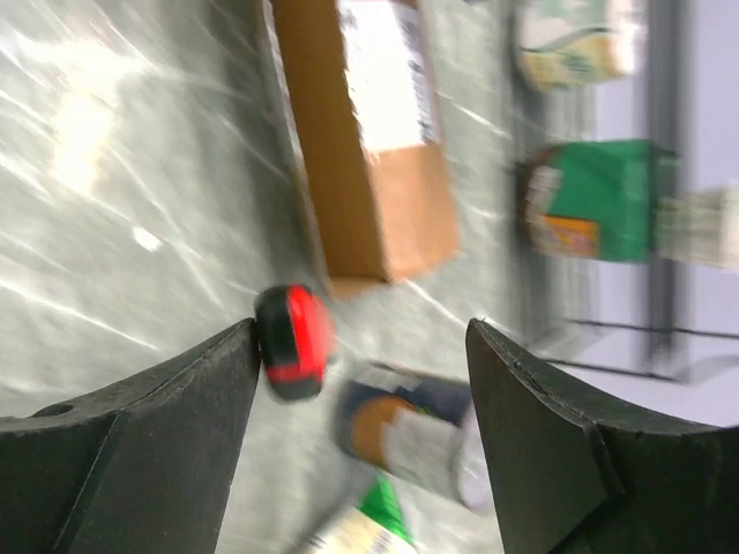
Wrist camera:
**How much extra depth does the point at (590, 199) have over the box at (364, 139) in centimetres? Reply in plain English.**
Around 20.8 cm deeper.

**What is the range offset of the point at (331, 537) behind the point at (113, 43) in centimetres? Reply in plain English.**
I'd say 7.0 cm.

**please estimate depth for the point at (245, 456)
I need it in centimetres. Reply in plain English.**
Maybe 27.3 cm.

**how far is it the box at (364, 139) to the point at (590, 199)
I need it in centimetres. Reply in plain English.**
29.9 cm

